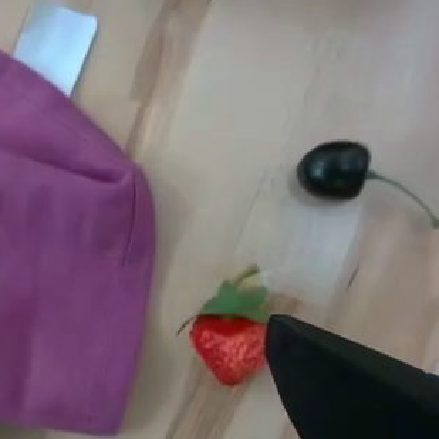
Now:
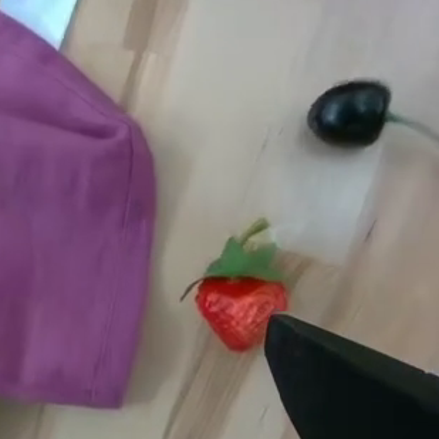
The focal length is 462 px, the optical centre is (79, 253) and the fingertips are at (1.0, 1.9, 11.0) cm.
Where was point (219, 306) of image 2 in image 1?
[213, 342]
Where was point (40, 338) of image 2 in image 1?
[42, 367]
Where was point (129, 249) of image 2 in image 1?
[130, 285]
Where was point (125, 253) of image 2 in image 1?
[126, 289]
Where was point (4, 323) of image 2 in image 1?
[9, 350]
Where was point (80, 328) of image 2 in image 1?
[80, 358]
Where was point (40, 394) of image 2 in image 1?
[40, 419]
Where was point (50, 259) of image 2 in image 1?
[55, 292]
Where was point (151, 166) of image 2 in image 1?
[152, 210]
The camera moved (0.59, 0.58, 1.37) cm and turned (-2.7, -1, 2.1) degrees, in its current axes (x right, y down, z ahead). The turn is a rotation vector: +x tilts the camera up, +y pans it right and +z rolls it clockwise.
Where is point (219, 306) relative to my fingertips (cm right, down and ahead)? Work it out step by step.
In image 1: (213, 342)
Lens distortion: small
Without the rotation = (213, 342) rotated by (2.7, 1, -2.1) degrees = (223, 315)
Parallax in y = 315 - 306 = 9 px, too small to triangulate
Depth ≈ 18.0 cm
Right of the camera = (x - centre x) * depth / focal length = (219 - 79) * 18.0 / 462 = 5.5 cm
Down from the camera = (y - centre y) * depth / focal length = (306 - 253) * 18.0 / 462 = 2.1 cm
From the fingertips = (right, down, depth) - fingertips = (5.5, 2.1, 18.0) - (1.0, 1.9, 11.0) = (4.5, 0.2, 7.0) cm
Between the fingers? no
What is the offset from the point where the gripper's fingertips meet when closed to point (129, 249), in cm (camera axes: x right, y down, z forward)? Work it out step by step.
In image 1: (130, 285)
Lens distortion: small
Without the rotation = (130, 285) rotated by (2.7, 1, -2.1) degrees = (139, 261)
Parallax in y = 261 - 249 = 12 px
Pixels from centre = 261 - 253 = 8 px
Depth = (focal length * move down - pixels from centre * move ahead) / parallax = (462 * 0.58 - 8 * 1.37) / 12 = (267.96 - 10.96) / 12 = 257 / 12 = 21.4 cm
Right of the camera = (x - centre x) * depth / focal length = (129 - 79) * 21.4 / 462 = 2.3 cm
Down from the camera = (y - centre y) * depth / focal length = (249 - 253) * 21.4 / 462 = -0.2 cm
From the fingertips = (right, down, depth) - fingertips = (2.3, -0.2, 21.4) - (1.0, 1.9, 11.0) = (1.3, -2.1, 10.4) cm
Between the fingers? no
